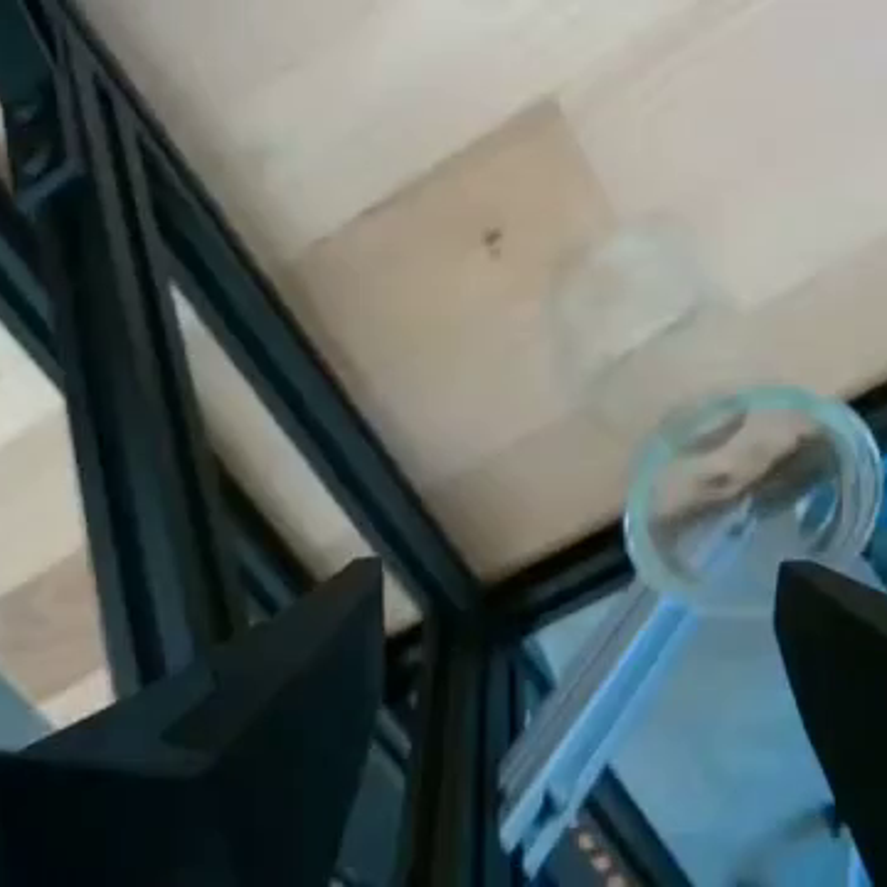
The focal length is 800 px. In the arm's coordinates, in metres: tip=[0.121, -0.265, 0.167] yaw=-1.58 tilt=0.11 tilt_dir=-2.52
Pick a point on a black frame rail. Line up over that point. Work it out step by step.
Black frame rail: at (117, 469)
Where the gripper would land: (506, 289)
Gap right in the picture ≈ -0.082 m
Gap up in the picture ≈ -0.004 m
Picture right, in the arm's axes = (cos(yaw), sin(yaw)) = (cos(-1.58), sin(-1.58)) = (-0.009, -1.000)
Picture up, in the arm's axes = (-sin(yaw), cos(yaw)) = (1.000, -0.009)
Move = gap right · picture right + gap up · picture up = -0.082 · (-0.009, -1.000) + (-0.004) · (1.000, -0.009) = (-0.003, 0.082) m
New position = tip + move = (0.121, -0.265) + (-0.003, 0.082) = (0.118, -0.183) m
Length of the move = √((-0.003)² + 0.082²) = 0.082 m
Lined up already (within 0.02 m)? 0.082 ≥ 0.02, so no
